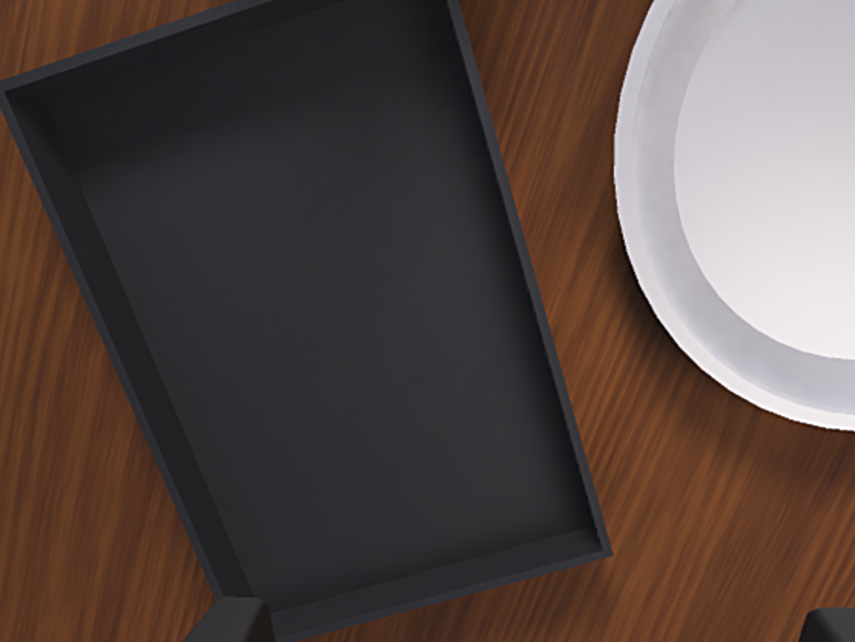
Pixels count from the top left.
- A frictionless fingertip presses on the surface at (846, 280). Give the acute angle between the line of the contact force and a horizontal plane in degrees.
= 90
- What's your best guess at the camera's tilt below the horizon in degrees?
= 80
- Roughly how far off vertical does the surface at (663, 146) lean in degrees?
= 63
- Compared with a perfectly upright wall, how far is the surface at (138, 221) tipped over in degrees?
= 90
